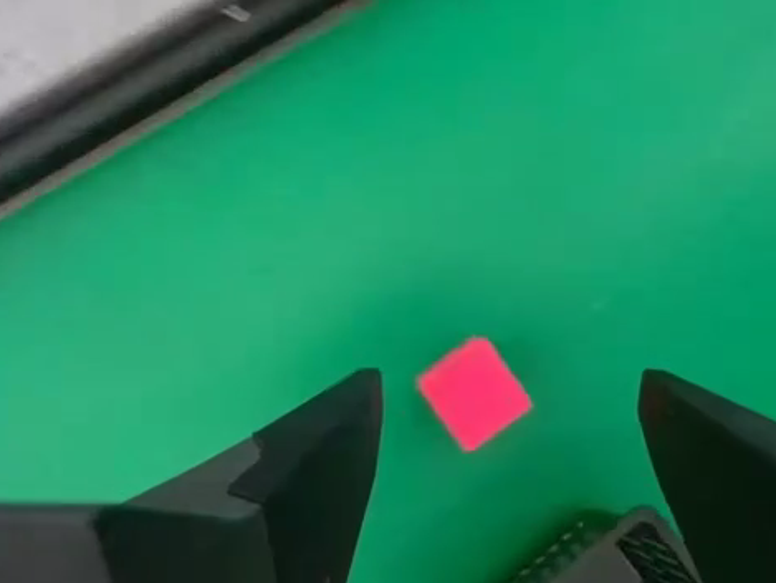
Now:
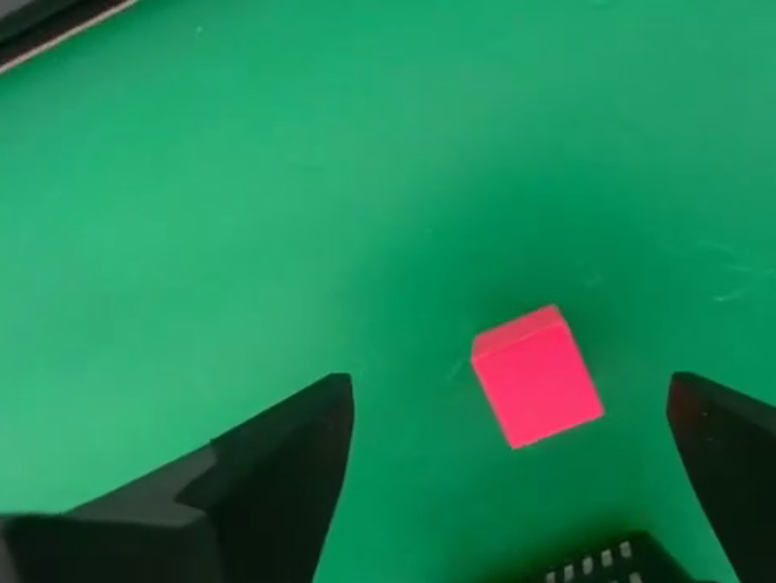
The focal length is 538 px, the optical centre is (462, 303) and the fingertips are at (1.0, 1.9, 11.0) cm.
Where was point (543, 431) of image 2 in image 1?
[489, 430]
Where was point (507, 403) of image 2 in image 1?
[456, 413]
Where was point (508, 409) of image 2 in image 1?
[456, 418]
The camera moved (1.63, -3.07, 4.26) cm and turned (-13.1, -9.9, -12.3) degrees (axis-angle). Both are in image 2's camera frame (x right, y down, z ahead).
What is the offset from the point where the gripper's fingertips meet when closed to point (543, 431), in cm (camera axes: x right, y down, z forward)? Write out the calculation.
Same point in image 1: (489, 430)
Lens distortion: small
With the camera's turn undone = (489, 430) rotated by (13.1, 9.9, 12.3) degrees = (567, 319)
Disparity in y = 319 - 431 = -112 px
Pixels from centre = 319 - 303 = 16 px
Depth = (focal length * move down - pixels from centre * move ahead) / disparity = (538 * (-3.07) - 16 * 4.26) / (-112) = (-1651.66 - 68.16) / (-112) = -1719.82 / (-112) = 15.4 cm
Right of the camera = (x - centre x) * depth / focal length = (543 - 462) * 15.4 / 538 = 2.3 cm
Down from the camera = (y - centre y) * depth / focal length = (431 - 303) * 15.4 / 538 = 3.7 cm
Offset = (right, down, depth) - fingertips = (2.3, 3.7, 15.4) - (1.0, 1.9, 11.0) = (1.3, 1.8, 4.4) cm
If I closed now, would that point be between the fingertips? no
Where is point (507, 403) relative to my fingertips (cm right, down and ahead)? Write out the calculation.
Same point in image 1: (456, 413)
Lens distortion: small
With the camera's turn undone = (456, 413) rotated by (13.1, 9.9, 12.3) degrees = (539, 296)
Disparity in y = 296 - 403 = -107 px
Pixels from centre = 296 - 303 = -7 px
Depth = (focal length * move down - pixels from centre * move ahead) / disparity = (538 * (-3.07) - (-7) * 4.26) / (-107) = (-1651.66 - (-29.82)) / (-107) = -1621.84 / (-107) = 15.2 cm
Right of the camera = (x - centre x) * depth / focal length = (507 - 462) * 15.2 / 538 = 1.3 cm
Down from the camera = (y - centre y) * depth / focal length = (403 - 303) * 15.2 / 538 = 2.8 cm
Offset = (right, down, depth) - fingertips = (1.3, 2.8, 15.2) - (1.0, 1.9, 11.0) = (0.3, 0.9, 4.2) cm
If I closed now, would that point be between the fingertips? no
